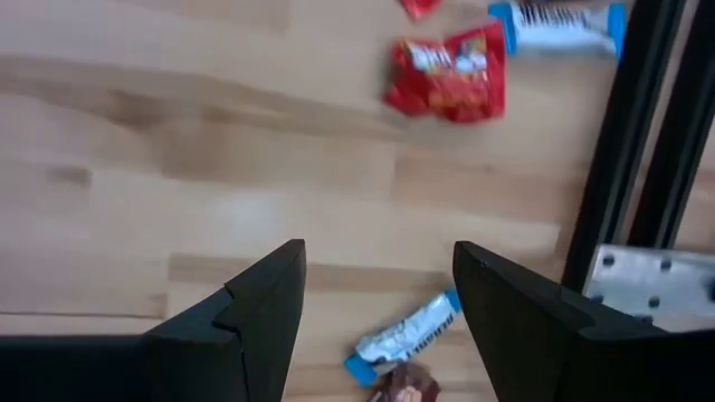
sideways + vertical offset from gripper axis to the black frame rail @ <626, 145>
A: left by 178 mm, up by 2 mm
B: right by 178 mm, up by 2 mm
B: right by 178 mm, up by 2 mm
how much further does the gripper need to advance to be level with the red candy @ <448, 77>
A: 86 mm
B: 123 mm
B: 123 mm
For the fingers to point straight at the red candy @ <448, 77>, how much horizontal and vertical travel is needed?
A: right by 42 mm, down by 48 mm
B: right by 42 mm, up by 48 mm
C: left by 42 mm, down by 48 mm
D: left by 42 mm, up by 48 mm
B: right by 42 mm, up by 48 mm
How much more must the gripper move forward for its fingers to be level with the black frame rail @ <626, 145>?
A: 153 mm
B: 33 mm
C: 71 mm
A: 153 mm
